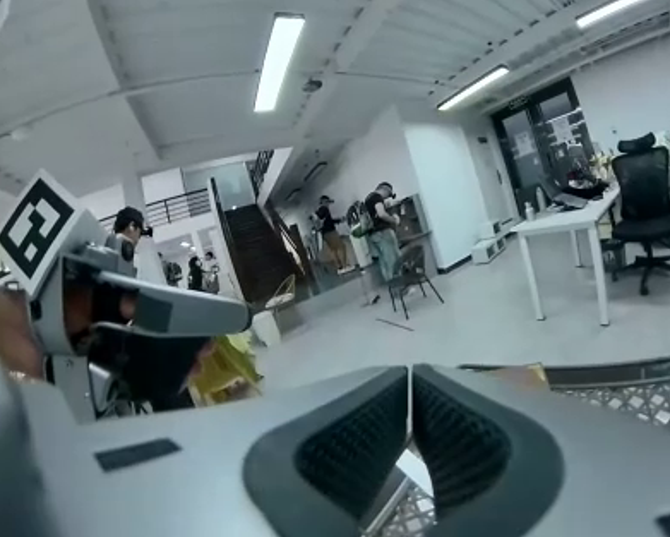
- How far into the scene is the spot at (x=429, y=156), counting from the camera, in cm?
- approx. 342.7 cm
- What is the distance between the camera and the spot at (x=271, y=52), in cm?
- approx. 150.0 cm
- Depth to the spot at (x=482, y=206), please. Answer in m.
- approx. 3.835 m
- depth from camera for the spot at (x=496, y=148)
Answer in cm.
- approx. 411.6 cm
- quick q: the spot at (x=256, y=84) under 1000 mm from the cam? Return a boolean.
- false
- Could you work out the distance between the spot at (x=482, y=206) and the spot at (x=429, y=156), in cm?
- approx. 137.0 cm
